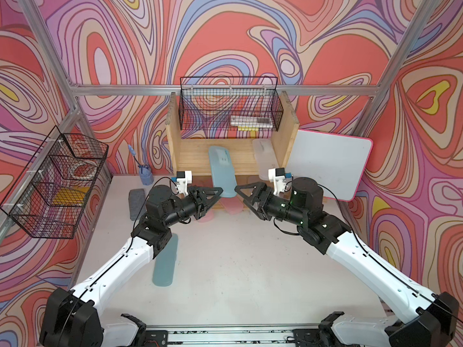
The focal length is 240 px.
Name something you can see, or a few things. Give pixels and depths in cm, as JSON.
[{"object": "blue pen cup", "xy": [146, 172], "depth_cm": 112.7}, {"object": "black wire basket on frame", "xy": [47, 201], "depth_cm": 75.1}, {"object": "yellow item in side basket", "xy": [75, 195], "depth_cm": 72.6}, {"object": "silver box in basket", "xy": [243, 122], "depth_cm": 83.3}, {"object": "black wire basket on shelf", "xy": [230, 103], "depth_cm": 98.2}]
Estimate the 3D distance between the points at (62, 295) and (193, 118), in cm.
82.8
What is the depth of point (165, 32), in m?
0.793
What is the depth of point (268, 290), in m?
0.864
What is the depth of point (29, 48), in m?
0.733
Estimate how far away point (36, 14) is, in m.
0.720
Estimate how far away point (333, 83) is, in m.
0.920
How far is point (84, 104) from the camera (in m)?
0.962
